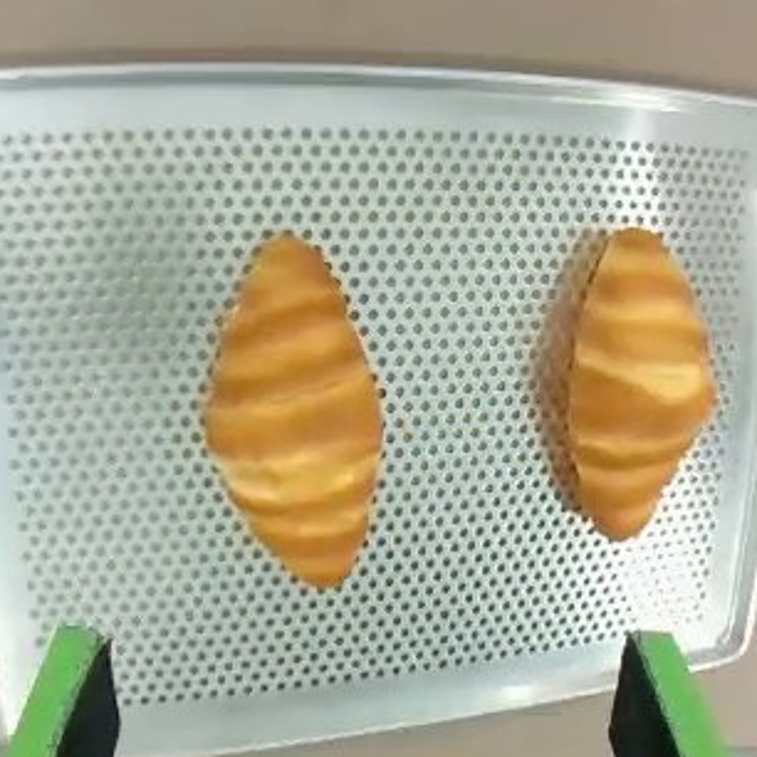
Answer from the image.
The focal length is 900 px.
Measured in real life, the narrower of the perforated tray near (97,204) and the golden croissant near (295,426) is the golden croissant.
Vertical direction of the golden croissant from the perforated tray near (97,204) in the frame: down
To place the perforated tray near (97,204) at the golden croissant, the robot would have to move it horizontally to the right in the image.
